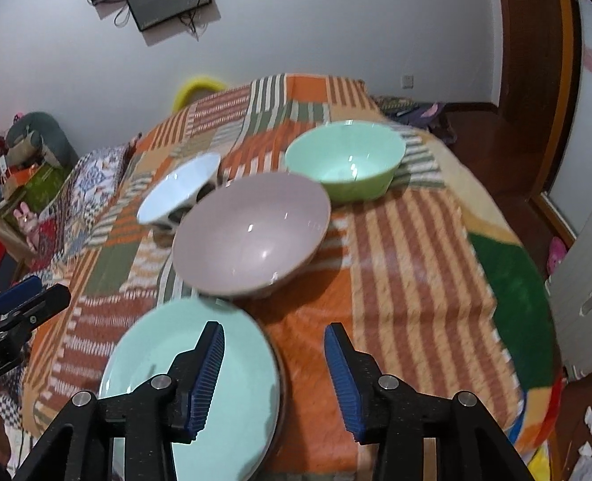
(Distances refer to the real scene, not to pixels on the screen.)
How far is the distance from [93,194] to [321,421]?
0.83 m

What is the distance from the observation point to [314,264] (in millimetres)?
262

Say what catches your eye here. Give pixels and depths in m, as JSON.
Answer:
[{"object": "pink bowl", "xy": [251, 234], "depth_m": 0.297}, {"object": "green bowl", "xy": [344, 158], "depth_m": 0.359}]

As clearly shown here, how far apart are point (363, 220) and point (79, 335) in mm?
403

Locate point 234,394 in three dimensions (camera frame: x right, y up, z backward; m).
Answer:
(-0.045, -0.116, -0.180)

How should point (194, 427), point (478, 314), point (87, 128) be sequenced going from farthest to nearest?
1. point (87, 128)
2. point (478, 314)
3. point (194, 427)

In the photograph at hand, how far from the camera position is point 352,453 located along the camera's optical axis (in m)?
0.14

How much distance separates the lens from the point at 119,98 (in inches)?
46.89

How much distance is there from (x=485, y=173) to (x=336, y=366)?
154.3 centimetres

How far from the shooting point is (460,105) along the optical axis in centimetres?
161.7

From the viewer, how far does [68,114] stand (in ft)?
3.65

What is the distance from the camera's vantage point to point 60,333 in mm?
293

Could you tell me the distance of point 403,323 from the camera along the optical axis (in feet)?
0.68

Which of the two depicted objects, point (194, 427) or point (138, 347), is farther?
point (138, 347)

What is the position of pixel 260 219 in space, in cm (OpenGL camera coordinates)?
(-3.9, 2.3, -29.5)

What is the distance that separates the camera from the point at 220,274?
0.885 feet

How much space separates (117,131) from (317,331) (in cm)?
173.6

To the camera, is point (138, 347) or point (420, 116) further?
point (420, 116)
